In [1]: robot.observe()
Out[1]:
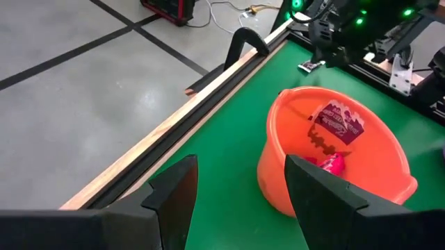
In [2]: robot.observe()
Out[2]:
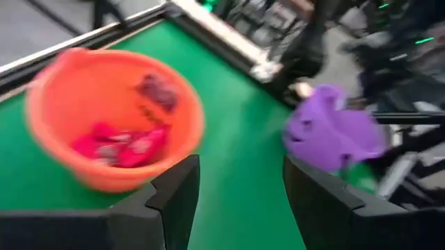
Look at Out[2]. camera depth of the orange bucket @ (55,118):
233 mm
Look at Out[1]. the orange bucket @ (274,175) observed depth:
255 mm
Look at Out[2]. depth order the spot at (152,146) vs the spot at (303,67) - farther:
The spot at (303,67)
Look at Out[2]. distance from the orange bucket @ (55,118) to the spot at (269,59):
579 mm
